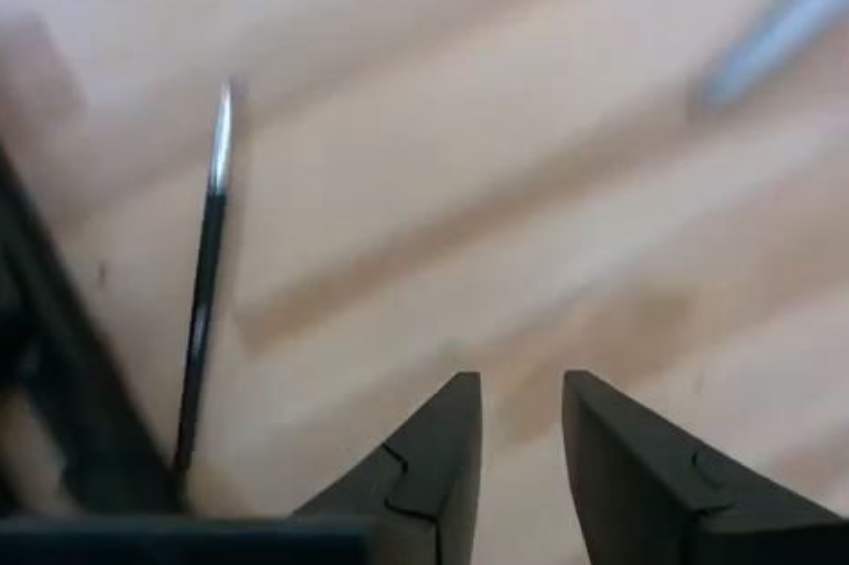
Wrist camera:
[INFO] sideways move to the thin dark brush: 10.1 cm to the left
[INFO] the thin dark brush along-axis distance ahead of gripper: 9.5 cm
